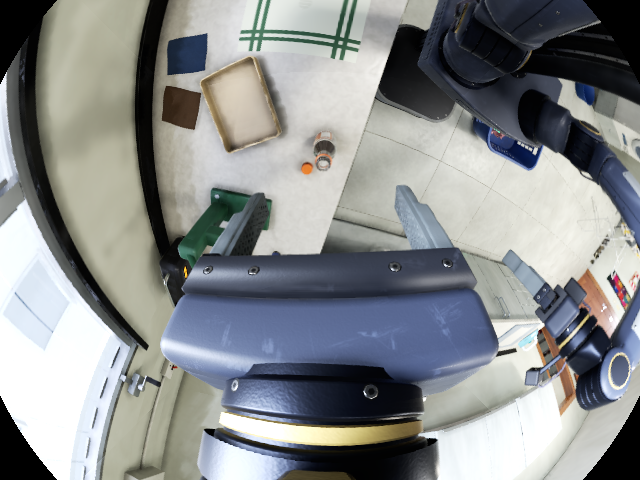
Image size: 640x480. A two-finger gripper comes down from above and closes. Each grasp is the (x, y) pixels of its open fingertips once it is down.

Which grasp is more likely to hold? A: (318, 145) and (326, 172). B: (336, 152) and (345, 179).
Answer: A

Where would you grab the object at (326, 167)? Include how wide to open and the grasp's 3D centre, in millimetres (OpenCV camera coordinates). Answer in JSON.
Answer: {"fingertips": [[310, 157], [337, 160]], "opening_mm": 44, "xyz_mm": [6, -133, 334]}

